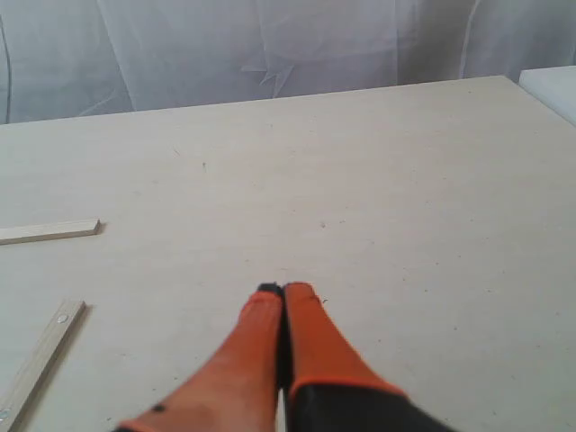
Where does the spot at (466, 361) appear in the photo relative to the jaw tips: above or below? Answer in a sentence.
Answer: The spot at (466, 361) appears below the jaw tips in the photo.
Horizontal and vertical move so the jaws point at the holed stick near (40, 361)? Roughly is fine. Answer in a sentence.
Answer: Correction is 17 cm left and 14 cm down.
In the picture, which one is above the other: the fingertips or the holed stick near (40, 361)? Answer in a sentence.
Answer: The fingertips appear above the holed stick near (40, 361) in the picture.
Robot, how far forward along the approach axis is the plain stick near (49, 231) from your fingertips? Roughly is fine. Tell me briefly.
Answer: About 29 cm, forward only.
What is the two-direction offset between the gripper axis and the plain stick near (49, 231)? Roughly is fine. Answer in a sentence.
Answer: Move the gripper 22 cm left and 11 cm down.
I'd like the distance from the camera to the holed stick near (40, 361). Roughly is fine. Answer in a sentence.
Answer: I'd say 31 cm.
